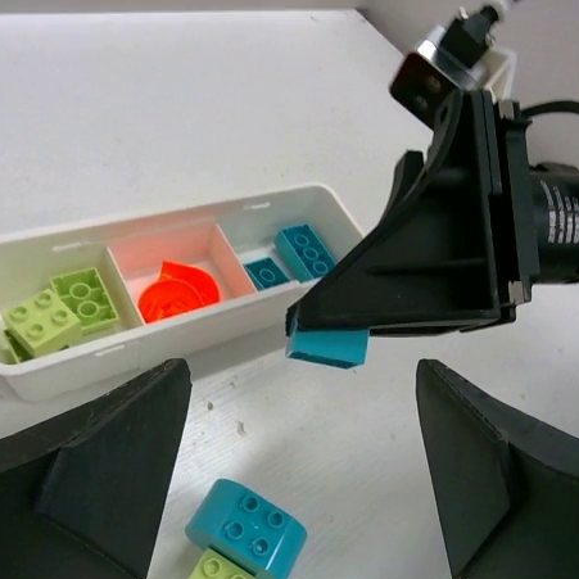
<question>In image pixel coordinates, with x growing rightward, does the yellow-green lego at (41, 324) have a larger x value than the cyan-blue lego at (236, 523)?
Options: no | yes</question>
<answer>no</answer>
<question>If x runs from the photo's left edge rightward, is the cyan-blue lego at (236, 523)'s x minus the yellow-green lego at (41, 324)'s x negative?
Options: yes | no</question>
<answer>no</answer>
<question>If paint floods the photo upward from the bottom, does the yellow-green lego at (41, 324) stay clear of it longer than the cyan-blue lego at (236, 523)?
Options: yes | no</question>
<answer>yes</answer>
